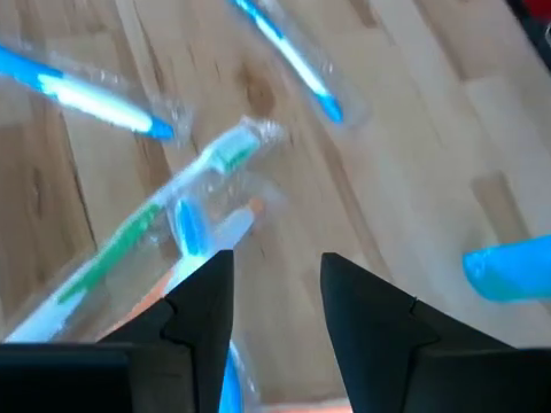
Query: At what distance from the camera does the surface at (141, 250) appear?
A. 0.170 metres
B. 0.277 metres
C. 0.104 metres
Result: A.
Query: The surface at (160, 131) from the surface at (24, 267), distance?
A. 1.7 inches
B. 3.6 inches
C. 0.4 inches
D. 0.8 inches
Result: B.
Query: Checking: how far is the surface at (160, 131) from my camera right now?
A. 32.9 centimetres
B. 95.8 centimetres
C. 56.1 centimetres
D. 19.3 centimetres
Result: D.
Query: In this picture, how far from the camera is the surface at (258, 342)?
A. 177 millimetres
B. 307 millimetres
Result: A.
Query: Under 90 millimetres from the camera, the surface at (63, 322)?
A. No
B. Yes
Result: A.
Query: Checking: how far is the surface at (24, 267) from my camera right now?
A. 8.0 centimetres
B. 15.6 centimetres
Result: B.
